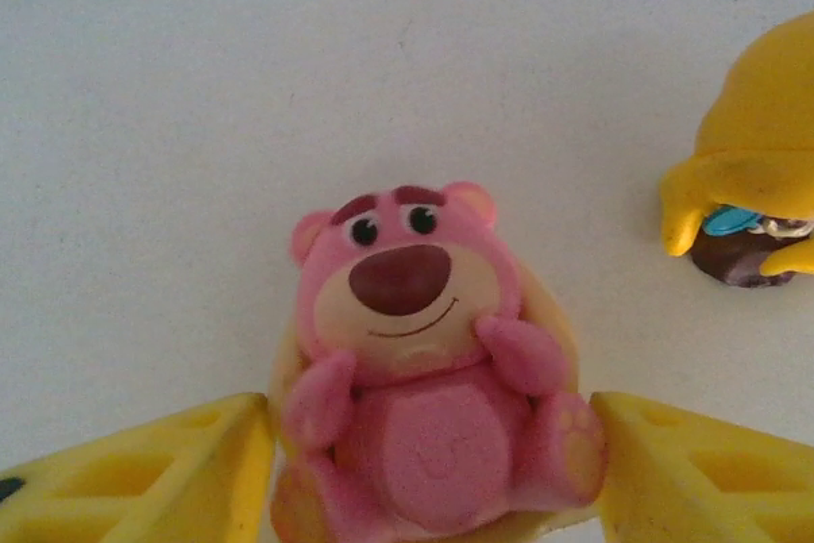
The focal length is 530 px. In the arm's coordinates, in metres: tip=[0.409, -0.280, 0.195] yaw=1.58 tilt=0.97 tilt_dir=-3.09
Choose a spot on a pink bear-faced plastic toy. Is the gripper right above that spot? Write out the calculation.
Pink bear-faced plastic toy: at (425, 396)
Where the gripper would land: (428, 422)
Error right in the image ≈ 0.001 m
Error up in the image ≈ 0.000 m
Image right, in the arm's axes = (cos(yaw), sin(yaw)) = (cos(1.58), sin(1.58)) = (-0.009, 1.000)
Image up, in the arm's axes = (-sin(yaw), cos(yaw)) = (-1.000, -0.009)
Move = error right × image right + error up × image up = 0.001 × (-0.009, 1.000) + 0.000 × (-1.000, -0.009) = (0.000, 0.001) m
Goal = tip + move = (0.409, -0.280) + (0.000, 0.001) = (0.409, -0.279) m
Distance to move = √(0.000² + 0.001²) = 0.001 m
Lined up (within 0.02 m)? 0.001 < 0.02, so yes
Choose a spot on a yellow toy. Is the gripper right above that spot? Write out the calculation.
Yellow toy: at (783, 153)
Where the gripper would land: (428, 422)
Error right in the image ≈ 0.052 m
Error up in the image ≈ 0.030 m
Image right, in the arm's axes = (cos(yaw), sin(yaw)) = (cos(1.58), sin(1.58)) = (-0.009, 1.000)
Image up, in the arm's axes = (-sin(yaw), cos(yaw)) = (-1.000, -0.009)
Move = error right × image right + error up × image up = 0.052 × (-0.009, 1.000) + 0.030 × (-1.000, -0.009) = (-0.030, 0.052) m
Goal = tip + move = (0.409, -0.280) + (-0.030, 0.052) = (0.379, -0.228) m
Distance to move = √((-0.030)² + 0.052²) = 0.060 m
Lined up (within 0.02 m)? 0.060 ≥ 0.02, so no
